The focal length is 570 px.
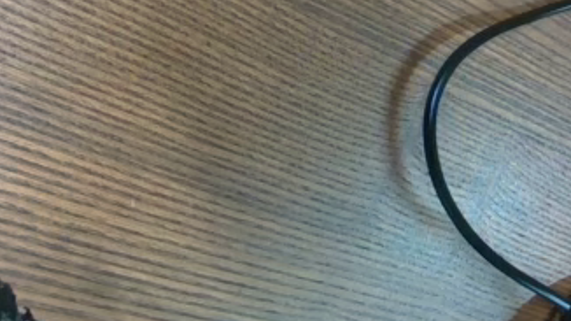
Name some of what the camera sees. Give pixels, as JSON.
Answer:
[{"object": "curved strand", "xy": [431, 132]}]

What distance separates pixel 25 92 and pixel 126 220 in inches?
1.51

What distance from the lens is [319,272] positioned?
165 millimetres

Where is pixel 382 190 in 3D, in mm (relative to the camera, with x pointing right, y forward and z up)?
(28, 165, -8)

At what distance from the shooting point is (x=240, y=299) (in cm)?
15.9

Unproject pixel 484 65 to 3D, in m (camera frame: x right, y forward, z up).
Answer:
(0.059, 0.166, 0.028)

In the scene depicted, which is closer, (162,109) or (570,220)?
(162,109)

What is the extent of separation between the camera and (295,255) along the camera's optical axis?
16.1cm

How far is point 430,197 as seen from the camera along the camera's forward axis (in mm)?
172

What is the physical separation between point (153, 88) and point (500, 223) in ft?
0.39

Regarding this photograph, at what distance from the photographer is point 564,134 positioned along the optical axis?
185 millimetres

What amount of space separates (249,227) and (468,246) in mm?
75

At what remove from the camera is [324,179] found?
0.16 meters

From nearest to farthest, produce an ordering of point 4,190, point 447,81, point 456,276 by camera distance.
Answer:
point 4,190
point 447,81
point 456,276

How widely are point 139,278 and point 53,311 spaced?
21 millimetres

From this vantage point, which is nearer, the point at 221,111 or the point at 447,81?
the point at 221,111

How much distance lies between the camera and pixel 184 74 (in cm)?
13.5

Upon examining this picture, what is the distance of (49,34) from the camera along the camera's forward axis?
0.402ft
